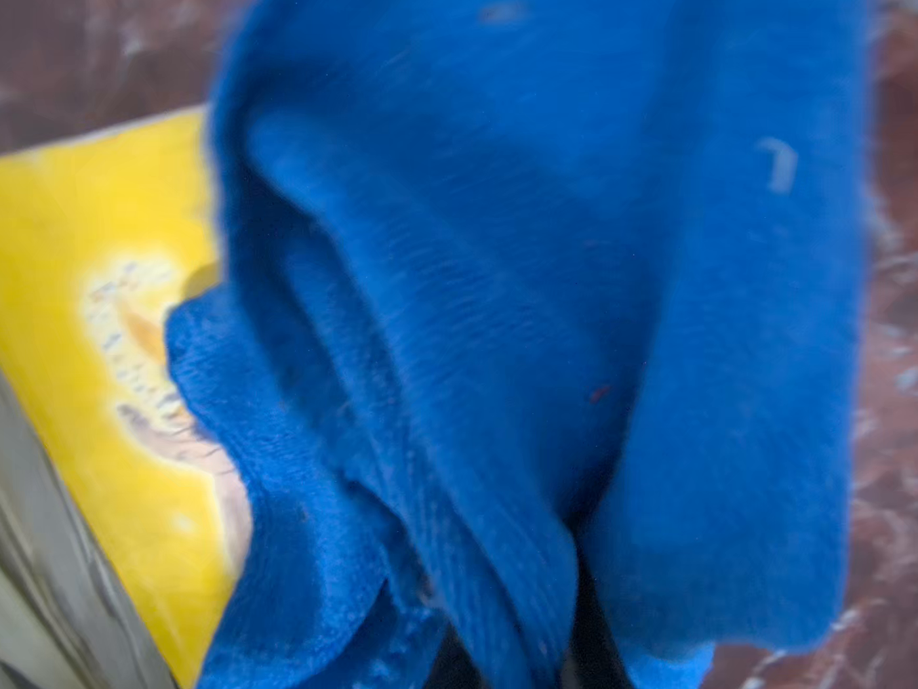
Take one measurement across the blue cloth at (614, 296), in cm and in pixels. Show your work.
True size ~ 13.7 cm
Endpoints: (201, 296), (860, 296)
Size in pixels = 860 - 201 = 659 px
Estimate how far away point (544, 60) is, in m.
0.075
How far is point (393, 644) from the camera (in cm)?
9.9
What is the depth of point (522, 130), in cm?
7.8
